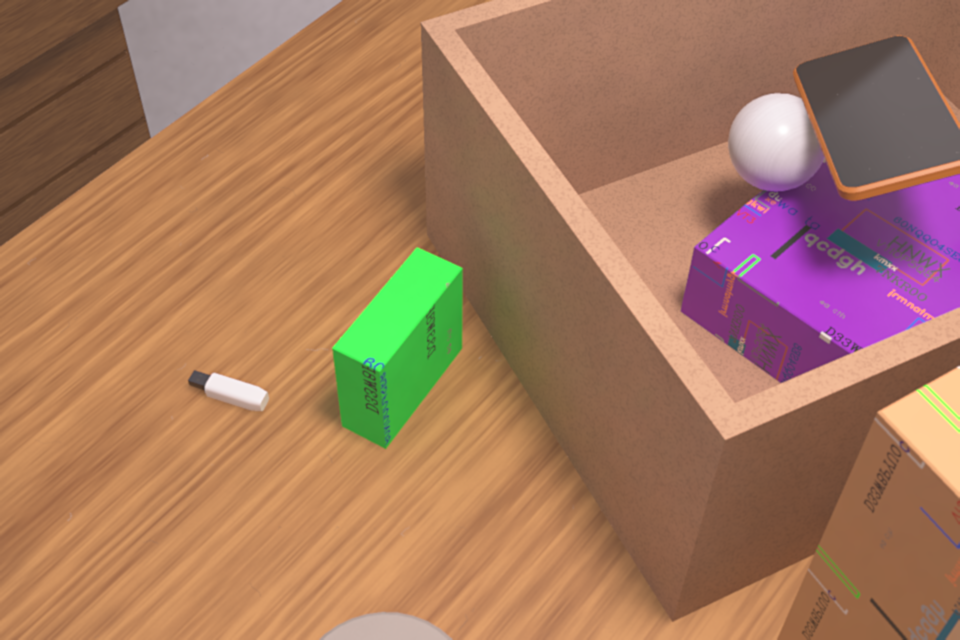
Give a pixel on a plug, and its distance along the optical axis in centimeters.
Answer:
[230, 390], 73.9 centimeters

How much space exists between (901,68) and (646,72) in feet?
0.50

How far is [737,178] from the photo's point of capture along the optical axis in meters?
0.86

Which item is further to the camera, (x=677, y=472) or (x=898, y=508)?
(x=677, y=472)

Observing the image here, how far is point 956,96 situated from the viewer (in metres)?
0.91

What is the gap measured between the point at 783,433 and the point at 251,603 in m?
0.29

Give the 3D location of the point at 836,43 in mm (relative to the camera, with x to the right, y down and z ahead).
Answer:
(238, -185, 860)

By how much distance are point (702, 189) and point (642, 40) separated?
128mm

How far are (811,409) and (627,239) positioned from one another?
295 millimetres

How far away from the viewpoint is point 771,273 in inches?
28.72

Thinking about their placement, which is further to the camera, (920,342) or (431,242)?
(431,242)

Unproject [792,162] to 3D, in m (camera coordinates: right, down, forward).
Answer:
(0.178, -0.090, 0.733)

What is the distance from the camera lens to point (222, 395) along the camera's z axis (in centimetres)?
74.0

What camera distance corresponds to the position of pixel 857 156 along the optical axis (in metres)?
0.67

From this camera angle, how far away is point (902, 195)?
76.9 cm

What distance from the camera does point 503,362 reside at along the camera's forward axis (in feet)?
2.52

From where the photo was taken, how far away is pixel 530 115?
2.535ft

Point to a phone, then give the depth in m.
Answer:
(879,118), 0.694 m

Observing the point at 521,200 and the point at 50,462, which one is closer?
the point at 521,200
